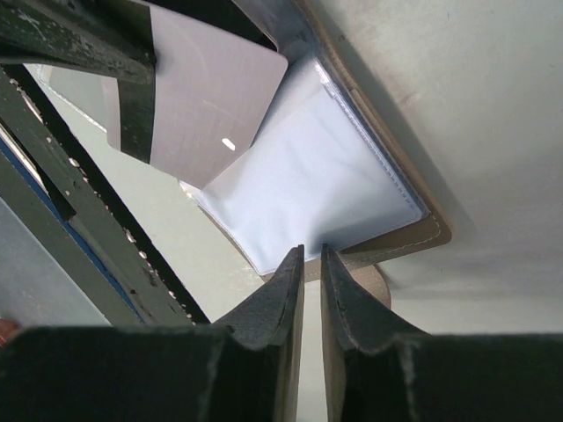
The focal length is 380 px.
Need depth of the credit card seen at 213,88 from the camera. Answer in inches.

4.7 inches.

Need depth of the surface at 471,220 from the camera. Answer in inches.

4.7 inches.

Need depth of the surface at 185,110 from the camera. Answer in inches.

5.1 inches.

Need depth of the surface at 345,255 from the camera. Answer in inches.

5.8 inches.

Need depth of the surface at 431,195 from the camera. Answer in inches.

4.7 inches.

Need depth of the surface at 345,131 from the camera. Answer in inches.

4.6 inches.

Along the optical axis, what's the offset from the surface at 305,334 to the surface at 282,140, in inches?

-3.1 inches.

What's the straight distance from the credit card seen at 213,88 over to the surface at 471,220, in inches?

3.7 inches.

